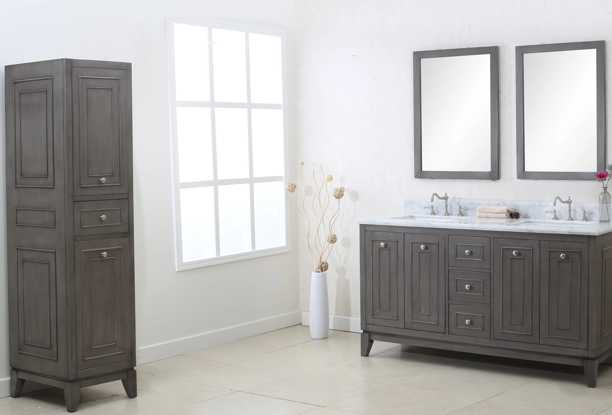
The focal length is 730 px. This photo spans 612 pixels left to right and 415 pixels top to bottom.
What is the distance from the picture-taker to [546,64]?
5062mm

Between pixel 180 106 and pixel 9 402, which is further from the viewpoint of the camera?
pixel 180 106

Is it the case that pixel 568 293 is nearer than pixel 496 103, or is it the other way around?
pixel 568 293

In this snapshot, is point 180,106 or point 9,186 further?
point 180,106

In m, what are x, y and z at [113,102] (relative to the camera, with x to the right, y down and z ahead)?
(-1.12, -0.61, 4.24)

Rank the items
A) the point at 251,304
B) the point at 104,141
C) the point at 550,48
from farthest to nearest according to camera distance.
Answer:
the point at 251,304 → the point at 550,48 → the point at 104,141

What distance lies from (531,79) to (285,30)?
2160 mm

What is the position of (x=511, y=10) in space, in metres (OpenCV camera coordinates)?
(1.47, -1.41, 5.20)

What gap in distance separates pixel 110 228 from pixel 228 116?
1774mm

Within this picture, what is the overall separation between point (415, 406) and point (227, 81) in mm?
2913

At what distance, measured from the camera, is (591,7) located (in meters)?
4.89

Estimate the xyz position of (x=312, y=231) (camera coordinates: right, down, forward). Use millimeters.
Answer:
(59, 212, 6316)

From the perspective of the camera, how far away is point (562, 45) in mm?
4976

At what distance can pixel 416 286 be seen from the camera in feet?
16.5

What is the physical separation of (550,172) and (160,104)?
2797mm

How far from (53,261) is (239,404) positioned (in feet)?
4.41

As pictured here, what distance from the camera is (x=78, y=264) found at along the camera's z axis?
13.5ft

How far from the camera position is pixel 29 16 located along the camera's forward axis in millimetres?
4495

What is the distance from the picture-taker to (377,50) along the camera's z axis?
587 centimetres

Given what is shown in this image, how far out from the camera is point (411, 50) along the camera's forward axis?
570 centimetres

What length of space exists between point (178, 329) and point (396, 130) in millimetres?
2286

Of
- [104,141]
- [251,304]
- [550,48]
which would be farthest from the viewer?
[251,304]

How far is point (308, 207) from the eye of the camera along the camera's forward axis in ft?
20.7
